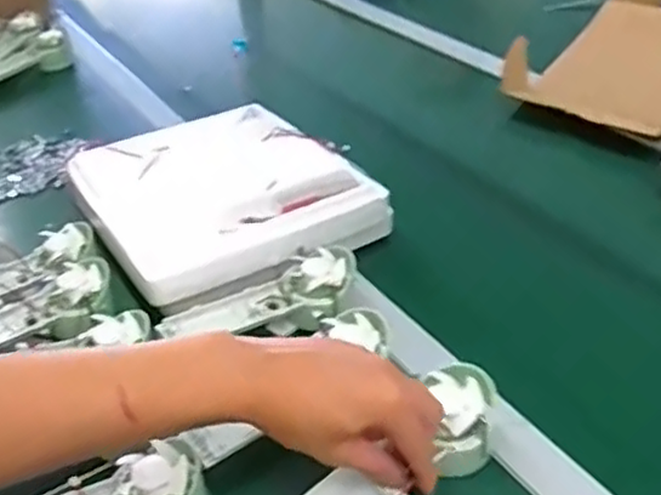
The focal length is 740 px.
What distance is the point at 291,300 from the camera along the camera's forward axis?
630 millimetres

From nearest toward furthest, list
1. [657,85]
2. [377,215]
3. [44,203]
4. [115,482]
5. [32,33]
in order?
[115,482]
[377,215]
[44,203]
[657,85]
[32,33]

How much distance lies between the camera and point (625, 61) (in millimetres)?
943

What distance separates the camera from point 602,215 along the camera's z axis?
87.6 cm

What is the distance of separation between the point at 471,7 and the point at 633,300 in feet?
3.88

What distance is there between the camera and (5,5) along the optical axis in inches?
49.50

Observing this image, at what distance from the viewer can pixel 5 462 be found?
1.175 feet

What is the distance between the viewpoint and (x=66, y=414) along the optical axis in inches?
14.40

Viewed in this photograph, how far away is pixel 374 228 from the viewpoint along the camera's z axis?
71.4 cm

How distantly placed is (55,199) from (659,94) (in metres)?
0.74

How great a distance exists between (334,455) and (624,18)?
72.2 centimetres

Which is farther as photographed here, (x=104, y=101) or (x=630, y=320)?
(x=104, y=101)

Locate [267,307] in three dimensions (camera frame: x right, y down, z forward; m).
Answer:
(-0.054, 0.051, 0.627)

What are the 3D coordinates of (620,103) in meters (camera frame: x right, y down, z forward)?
(0.356, -0.177, 0.958)

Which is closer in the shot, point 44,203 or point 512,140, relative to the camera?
point 44,203

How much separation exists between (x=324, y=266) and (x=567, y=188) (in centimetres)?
41.0

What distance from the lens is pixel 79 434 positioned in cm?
37.6

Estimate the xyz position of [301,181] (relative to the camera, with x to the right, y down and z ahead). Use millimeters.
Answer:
(-29, -63, 719)

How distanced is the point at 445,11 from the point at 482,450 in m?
1.55

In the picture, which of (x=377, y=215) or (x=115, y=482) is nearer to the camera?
(x=115, y=482)

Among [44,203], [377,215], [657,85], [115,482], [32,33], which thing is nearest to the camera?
[115,482]

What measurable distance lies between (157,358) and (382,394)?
0.434 ft

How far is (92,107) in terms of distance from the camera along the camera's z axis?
3.901ft
